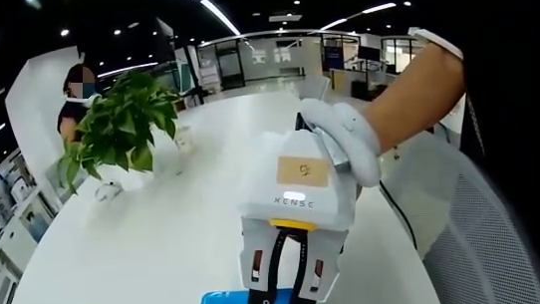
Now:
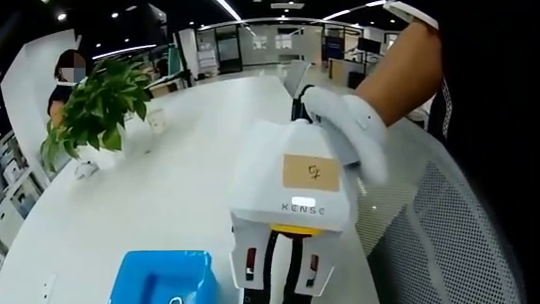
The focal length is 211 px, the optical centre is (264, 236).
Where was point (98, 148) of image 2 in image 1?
[126, 167]
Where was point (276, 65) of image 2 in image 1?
[277, 78]
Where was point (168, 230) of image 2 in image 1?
[233, 260]
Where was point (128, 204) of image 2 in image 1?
[172, 231]
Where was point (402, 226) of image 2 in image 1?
[447, 241]
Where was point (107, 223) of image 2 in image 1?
[149, 252]
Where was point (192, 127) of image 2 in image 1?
[223, 146]
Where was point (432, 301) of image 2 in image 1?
out of view
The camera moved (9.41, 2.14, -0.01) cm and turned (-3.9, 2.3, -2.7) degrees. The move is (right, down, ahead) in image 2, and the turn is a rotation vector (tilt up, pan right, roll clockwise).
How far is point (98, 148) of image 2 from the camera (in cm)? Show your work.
In image 1: (126, 167)
Lens distortion: too large to triangulate
Depth ≈ 38.7 cm
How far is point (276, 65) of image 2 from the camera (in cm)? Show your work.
In image 1: (277, 78)
Lens distortion: too large to triangulate
Depth ≈ 438.1 cm
